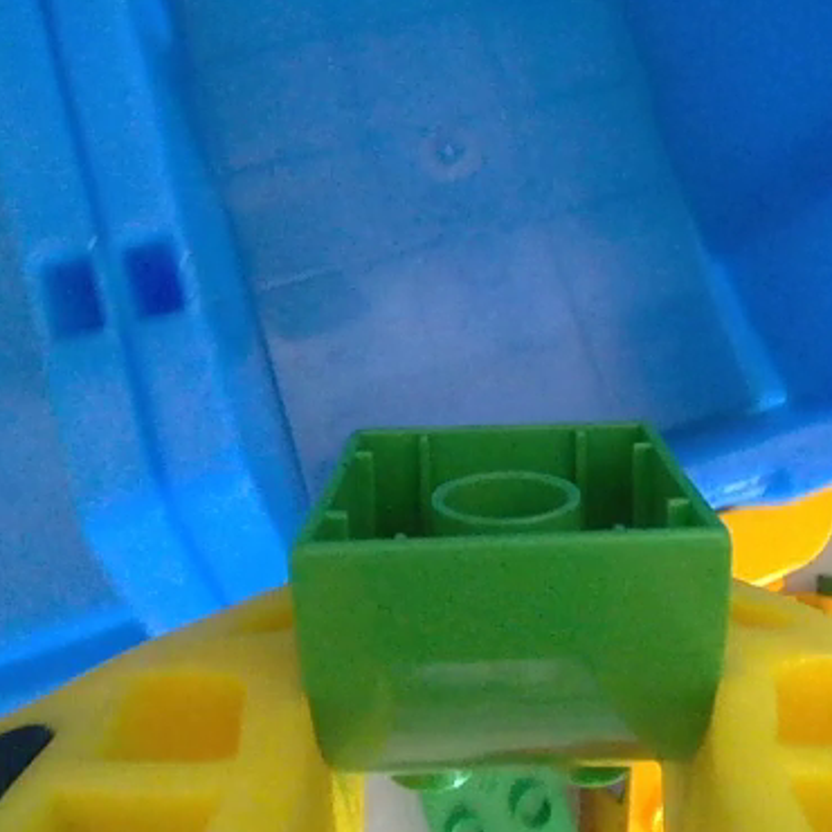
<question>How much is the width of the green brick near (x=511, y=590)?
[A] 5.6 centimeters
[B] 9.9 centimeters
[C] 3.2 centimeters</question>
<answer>[C]</answer>
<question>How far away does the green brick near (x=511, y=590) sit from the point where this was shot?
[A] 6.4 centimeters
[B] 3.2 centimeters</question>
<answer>[A]</answer>
